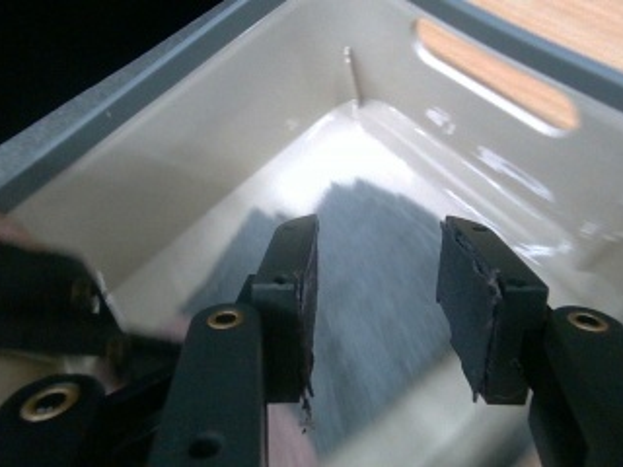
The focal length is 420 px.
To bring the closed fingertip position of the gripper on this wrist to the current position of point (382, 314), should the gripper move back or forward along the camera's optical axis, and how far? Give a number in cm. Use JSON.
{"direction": "forward", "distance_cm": 8.6}

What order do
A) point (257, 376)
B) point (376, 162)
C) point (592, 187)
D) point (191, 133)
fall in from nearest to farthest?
point (257, 376) < point (592, 187) < point (191, 133) < point (376, 162)

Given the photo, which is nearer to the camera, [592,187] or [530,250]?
[592,187]

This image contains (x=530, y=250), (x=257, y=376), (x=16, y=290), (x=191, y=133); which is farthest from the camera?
(x=191, y=133)

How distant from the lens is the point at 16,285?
107mm

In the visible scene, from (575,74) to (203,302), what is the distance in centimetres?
19.3

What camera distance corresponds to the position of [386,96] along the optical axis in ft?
0.79

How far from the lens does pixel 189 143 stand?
0.21m

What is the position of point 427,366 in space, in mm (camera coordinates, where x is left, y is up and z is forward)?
(-51, -59, 182)

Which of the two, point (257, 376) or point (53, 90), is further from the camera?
point (53, 90)

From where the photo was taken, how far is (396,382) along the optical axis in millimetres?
183

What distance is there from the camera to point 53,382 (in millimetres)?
64

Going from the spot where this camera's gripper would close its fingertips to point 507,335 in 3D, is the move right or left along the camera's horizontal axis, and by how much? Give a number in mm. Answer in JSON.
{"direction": "right", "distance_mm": 20}

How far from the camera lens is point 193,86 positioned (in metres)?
0.20

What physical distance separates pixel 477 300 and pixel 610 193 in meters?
0.11

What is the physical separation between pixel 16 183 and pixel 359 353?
16.2 centimetres

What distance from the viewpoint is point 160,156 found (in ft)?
0.69

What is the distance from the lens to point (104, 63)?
1.19m

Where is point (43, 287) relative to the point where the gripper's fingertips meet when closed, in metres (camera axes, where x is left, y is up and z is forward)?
(0.084, -0.005, 0.000)

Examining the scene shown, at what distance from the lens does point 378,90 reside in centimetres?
24.1

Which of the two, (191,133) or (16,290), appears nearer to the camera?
(16,290)

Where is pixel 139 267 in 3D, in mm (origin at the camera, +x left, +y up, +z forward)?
(97, -19, 244)

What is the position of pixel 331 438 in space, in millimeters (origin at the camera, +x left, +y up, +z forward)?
(-9, -89, 181)

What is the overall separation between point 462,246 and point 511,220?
5.00 inches

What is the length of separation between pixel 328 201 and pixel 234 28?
0.10m

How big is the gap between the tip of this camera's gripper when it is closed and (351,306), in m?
0.10

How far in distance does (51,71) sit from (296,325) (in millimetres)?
1323
